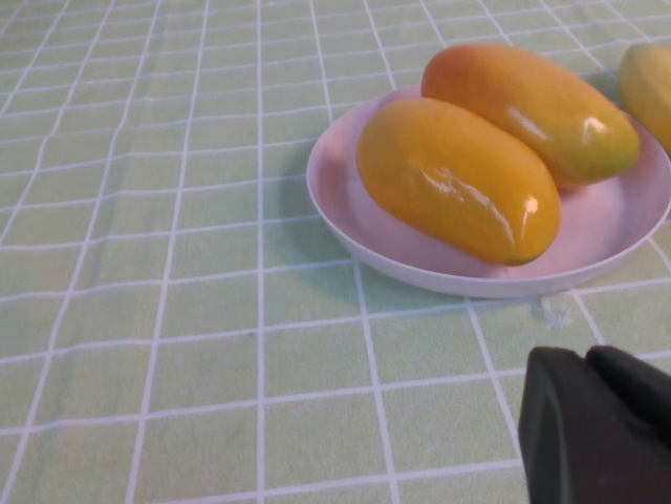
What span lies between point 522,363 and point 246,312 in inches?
5.01

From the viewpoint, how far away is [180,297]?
31.4 cm

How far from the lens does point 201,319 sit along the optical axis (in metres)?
0.302

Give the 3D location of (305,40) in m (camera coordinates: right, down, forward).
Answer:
(-0.022, -0.185, 0.537)

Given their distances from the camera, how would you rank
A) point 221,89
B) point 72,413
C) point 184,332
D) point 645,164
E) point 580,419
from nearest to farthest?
point 580,419
point 72,413
point 184,332
point 645,164
point 221,89

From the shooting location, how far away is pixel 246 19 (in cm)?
58.3

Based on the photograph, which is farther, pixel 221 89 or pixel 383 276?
pixel 221 89

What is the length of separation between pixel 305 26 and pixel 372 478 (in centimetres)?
43.3

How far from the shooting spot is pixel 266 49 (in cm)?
52.9

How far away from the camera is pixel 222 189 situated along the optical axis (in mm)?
382

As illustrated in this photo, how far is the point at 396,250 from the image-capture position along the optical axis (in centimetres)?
32.4

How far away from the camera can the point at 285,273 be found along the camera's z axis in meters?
0.320

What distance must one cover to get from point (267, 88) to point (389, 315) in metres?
0.251

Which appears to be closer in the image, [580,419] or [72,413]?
[580,419]

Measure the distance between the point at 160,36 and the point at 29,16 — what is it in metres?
0.176

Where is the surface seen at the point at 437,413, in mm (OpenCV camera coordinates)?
(42, 61, 252)

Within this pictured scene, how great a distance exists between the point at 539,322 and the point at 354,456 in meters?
0.104

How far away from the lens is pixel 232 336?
0.958ft

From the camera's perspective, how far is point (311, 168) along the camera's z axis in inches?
13.77

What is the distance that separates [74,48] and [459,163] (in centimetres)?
42.7

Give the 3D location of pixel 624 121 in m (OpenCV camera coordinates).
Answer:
(0.145, -0.069, 0.315)

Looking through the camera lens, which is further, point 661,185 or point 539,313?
point 661,185

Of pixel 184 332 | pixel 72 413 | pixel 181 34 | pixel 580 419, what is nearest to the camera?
pixel 580 419
